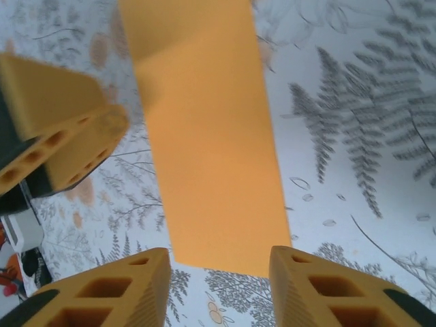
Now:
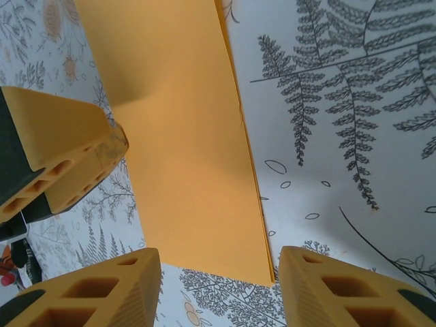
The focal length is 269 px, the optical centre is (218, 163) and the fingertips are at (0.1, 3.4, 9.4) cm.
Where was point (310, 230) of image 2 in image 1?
[327, 234]
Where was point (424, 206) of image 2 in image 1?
[417, 216]
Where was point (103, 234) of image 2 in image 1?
[128, 241]
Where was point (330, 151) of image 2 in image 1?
[344, 172]
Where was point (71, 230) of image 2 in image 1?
[93, 238]
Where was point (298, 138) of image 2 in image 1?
[319, 162]
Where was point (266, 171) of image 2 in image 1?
[291, 186]
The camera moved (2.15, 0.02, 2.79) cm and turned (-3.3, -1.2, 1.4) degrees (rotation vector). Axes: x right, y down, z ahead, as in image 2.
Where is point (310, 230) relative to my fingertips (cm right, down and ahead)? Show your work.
Same point in image 1: (327, 234)
Lens distortion: small
With the camera's turn undone = (327, 234) rotated by (3.3, 1.2, -1.4) degrees = (334, 215)
Disparity in x = 334 - 310 = 24 px
Pixels from centre = 334 - 218 = 116 px
Depth = (focal length × move right - pixels from centre × move ahead) / disparity = (269 × 2.15 - 116 × 2.79) / 24 = (578.35 - 323.64) / 24 = 254.71 / 24 = 10.6 cm
Right of the camera = (x - centre x) × depth / focal length = (310 - 218) × 10.6 / 269 = 3.6 cm
Down from the camera = (y - centre y) × depth / focal length = (230 - 163) × 10.6 / 269 = 2.6 cm
Offset = (right, down, depth) - fingertips = (3.6, 2.6, 10.6) - (0.1, 3.4, 9.4) = (3.5, -0.8, 1.2) cm
Between the fingers? maybe
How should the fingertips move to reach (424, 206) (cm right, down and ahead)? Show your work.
Same point in image 1: (417, 216)
Lens distortion: small
With the camera's turn undone = (417, 216) rotated by (3.3, 1.2, -1.4) degrees = (425, 196)
Disparity in y = 196 - 206 = -10 px
Pixels from centre = 196 - 163 = 33 px
Depth = (focal length × move down - pixels from centre × move ahead) / disparity = (269 × 0.02 - 33 × 2.79) / (-10) = (5.38 - 92.07) / (-10) = -86.69 / (-10) = 8.7 cm
Right of the camera = (x - centre x) × depth / focal length = (424 - 218) × 8.7 / 269 = 6.7 cm
Down from the camera = (y - centre y) × depth / focal length = (206 - 163) × 8.7 / 269 = 1.4 cm
Offset = (right, down, depth) - fingertips = (6.7, 1.4, 8.7) - (0.1, 3.4, 9.4) = (6.6, -2.0, -0.7) cm
Between the fingers? no
